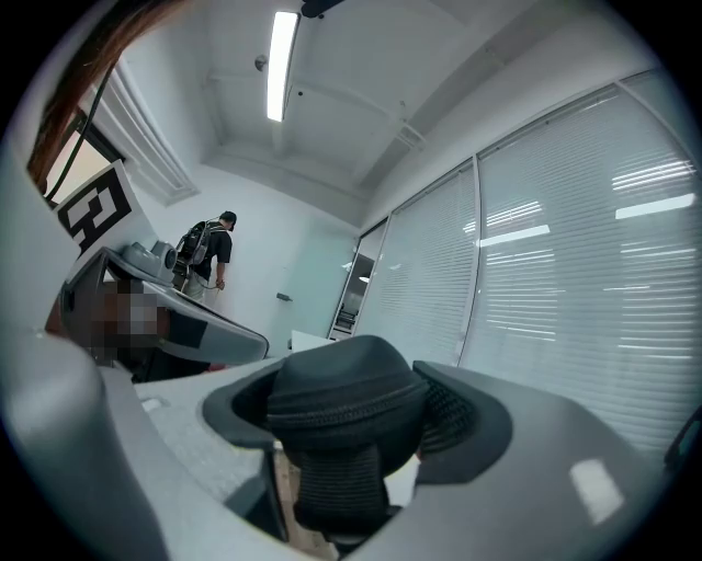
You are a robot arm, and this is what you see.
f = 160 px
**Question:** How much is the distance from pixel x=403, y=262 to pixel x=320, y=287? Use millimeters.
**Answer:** 1508 mm

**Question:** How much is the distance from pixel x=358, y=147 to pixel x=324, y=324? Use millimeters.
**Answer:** 2886 mm

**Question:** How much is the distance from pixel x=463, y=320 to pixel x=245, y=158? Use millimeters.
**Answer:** 3759 mm

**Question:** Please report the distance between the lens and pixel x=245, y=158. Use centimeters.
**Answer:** 226.5 cm

